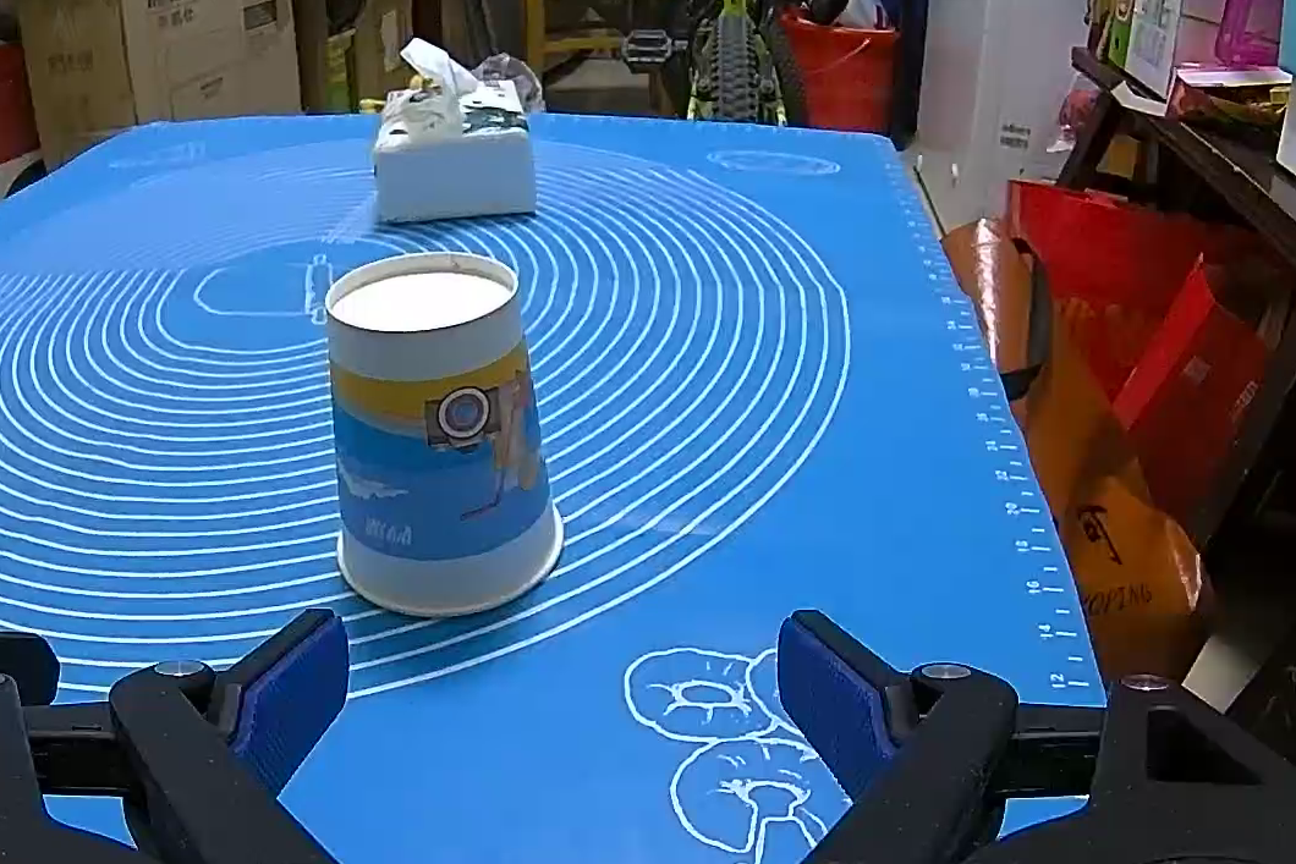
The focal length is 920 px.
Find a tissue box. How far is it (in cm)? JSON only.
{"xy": [433, 172], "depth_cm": 50.0}
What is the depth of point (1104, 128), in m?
1.089
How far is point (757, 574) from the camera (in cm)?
26.9
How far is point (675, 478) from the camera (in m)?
0.311
